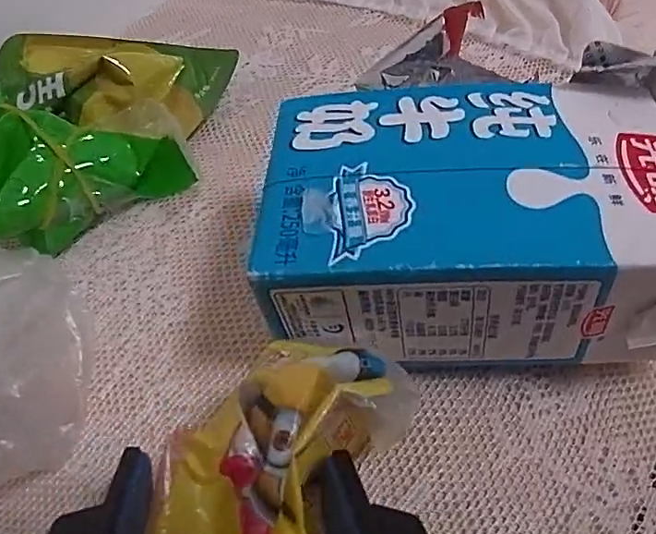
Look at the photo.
What's the depth of pixel 384,151 in this frame?
About 13.0 cm
how far past pixel 113,527 is pixel 305,372, depth-wise
About 2.6 cm
I need the depth offset of pixel 551,52 relative to pixel 304,450, please.
About 13.1 cm
In this picture, how far from the camera is pixel 647,58?
About 13.1 cm
